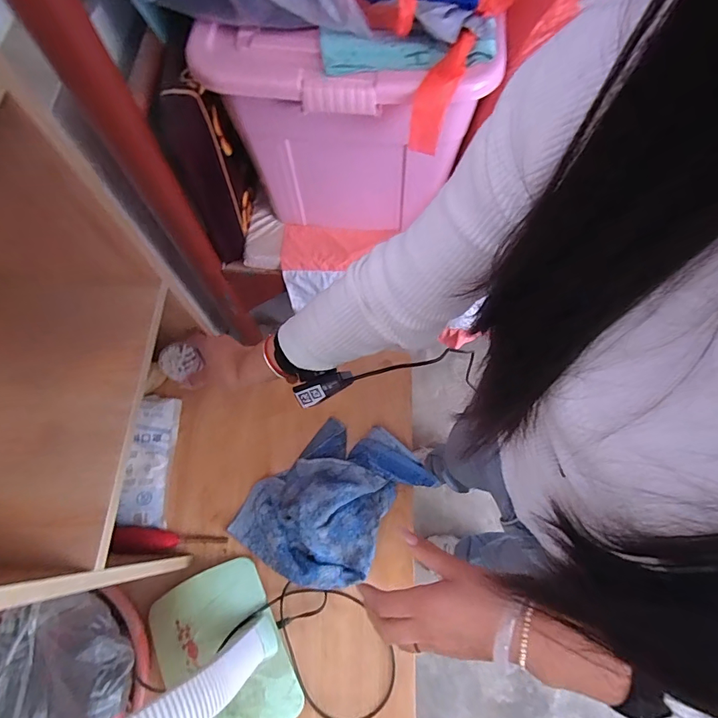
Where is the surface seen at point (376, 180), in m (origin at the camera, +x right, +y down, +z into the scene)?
(0.037, -0.376, 0.893)

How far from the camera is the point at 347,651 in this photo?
571mm

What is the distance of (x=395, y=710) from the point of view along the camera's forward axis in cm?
54.6

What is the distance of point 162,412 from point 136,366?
232mm

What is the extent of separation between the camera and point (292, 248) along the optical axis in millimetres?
1031

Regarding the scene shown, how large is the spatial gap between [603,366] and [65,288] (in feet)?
1.799

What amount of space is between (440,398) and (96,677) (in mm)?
1098

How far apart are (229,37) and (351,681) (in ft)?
3.219

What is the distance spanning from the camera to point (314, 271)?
102.1 cm

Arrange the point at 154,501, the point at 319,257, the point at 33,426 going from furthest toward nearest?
the point at 319,257 → the point at 154,501 → the point at 33,426

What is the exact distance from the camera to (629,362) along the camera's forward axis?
0.218m

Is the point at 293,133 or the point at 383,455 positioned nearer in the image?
the point at 383,455

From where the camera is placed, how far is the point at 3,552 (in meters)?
0.381

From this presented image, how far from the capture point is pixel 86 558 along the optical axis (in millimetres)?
379

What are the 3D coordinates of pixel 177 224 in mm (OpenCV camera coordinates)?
(-402, -298, 942)

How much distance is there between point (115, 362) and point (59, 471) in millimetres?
117

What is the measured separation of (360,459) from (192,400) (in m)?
0.288

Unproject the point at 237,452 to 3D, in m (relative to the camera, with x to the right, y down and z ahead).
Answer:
(-0.189, 0.145, 0.659)

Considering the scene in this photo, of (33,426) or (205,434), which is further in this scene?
(205,434)

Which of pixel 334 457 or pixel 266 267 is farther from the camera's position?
pixel 266 267

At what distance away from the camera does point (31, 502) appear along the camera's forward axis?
39.8 cm

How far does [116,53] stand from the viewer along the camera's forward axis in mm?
838

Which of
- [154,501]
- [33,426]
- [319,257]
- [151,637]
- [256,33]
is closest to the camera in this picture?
[33,426]
